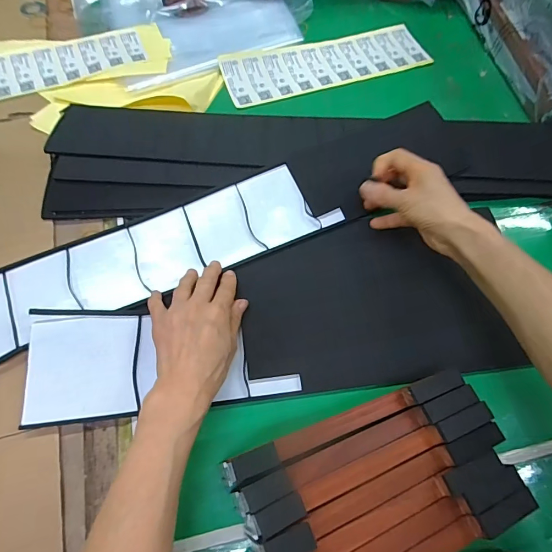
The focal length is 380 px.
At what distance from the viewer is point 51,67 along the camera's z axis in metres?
0.528

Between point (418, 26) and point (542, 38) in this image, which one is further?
point (418, 26)

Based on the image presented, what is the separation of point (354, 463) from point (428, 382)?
3.37 inches

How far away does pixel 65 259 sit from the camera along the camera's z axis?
1.303 feet

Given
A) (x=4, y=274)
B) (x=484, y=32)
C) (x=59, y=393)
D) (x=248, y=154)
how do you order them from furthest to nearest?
(x=484, y=32) > (x=248, y=154) > (x=4, y=274) > (x=59, y=393)

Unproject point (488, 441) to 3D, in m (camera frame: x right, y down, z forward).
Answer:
(0.163, 0.127, 0.293)

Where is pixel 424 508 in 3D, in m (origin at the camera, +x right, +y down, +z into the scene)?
(0.108, 0.169, 0.277)

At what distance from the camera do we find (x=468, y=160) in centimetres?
46.5

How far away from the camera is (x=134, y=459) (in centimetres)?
25.5

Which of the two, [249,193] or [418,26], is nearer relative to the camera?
[249,193]

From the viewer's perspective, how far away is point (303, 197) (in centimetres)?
43.6

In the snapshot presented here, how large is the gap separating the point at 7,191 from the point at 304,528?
1.598 feet

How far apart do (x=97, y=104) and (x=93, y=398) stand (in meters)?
0.375

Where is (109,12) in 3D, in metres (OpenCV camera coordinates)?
(-0.252, -0.399, 0.578)

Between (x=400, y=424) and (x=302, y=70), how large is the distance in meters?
0.487

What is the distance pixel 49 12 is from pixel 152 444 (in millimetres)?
667

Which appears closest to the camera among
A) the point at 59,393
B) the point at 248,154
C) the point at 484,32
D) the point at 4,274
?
the point at 59,393

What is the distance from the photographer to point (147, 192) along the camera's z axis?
44.0 centimetres

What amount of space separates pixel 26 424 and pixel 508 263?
0.417 m

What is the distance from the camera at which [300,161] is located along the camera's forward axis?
454 mm

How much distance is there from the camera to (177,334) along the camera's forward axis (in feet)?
1.052

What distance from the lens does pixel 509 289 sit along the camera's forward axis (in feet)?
0.955

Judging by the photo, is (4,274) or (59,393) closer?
(59,393)
